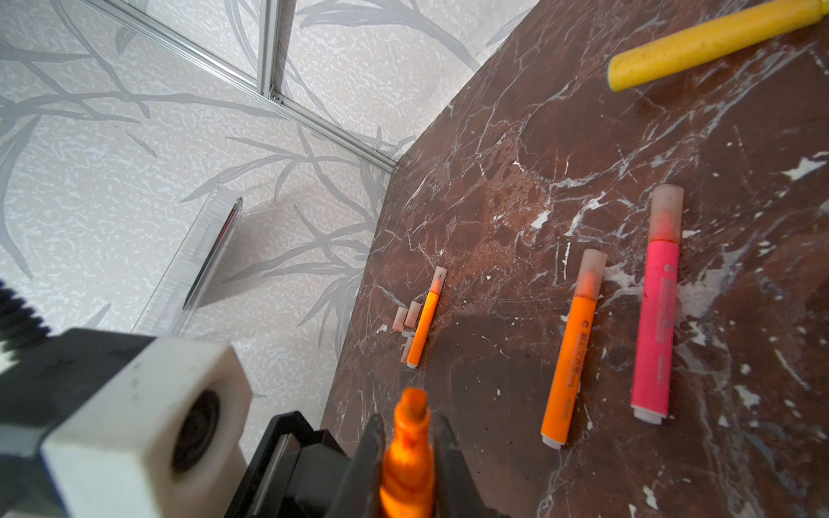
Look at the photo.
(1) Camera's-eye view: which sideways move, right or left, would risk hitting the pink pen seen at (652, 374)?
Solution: Right.
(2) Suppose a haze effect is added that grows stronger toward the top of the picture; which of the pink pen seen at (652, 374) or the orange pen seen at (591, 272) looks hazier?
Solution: The orange pen.
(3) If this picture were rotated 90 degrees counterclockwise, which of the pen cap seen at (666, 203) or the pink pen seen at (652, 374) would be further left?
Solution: The pen cap.
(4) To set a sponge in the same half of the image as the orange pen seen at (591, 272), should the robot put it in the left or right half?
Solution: Right.
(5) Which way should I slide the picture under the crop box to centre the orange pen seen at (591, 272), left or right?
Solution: Left.
